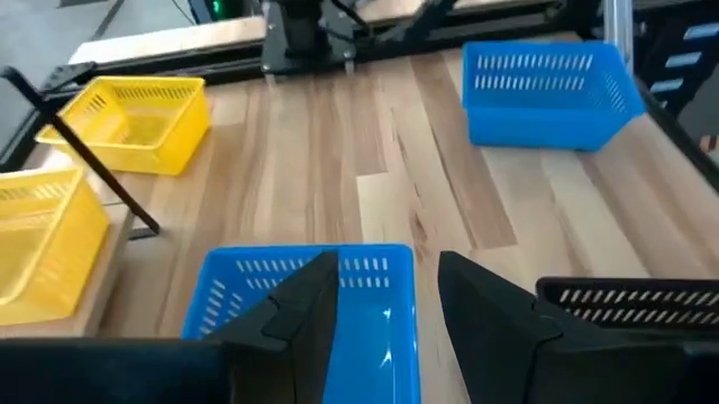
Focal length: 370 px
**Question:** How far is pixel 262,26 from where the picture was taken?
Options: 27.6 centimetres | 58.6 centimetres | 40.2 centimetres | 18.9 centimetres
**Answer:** 58.6 centimetres

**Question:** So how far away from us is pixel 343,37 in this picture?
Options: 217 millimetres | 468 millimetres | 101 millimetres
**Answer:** 468 millimetres

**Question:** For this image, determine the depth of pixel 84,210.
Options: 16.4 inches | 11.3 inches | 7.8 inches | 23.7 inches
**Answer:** 11.3 inches

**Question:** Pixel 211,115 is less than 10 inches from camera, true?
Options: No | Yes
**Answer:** No

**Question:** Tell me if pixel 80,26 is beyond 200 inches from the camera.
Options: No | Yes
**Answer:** No

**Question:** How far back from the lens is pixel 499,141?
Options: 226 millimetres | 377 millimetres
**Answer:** 377 millimetres

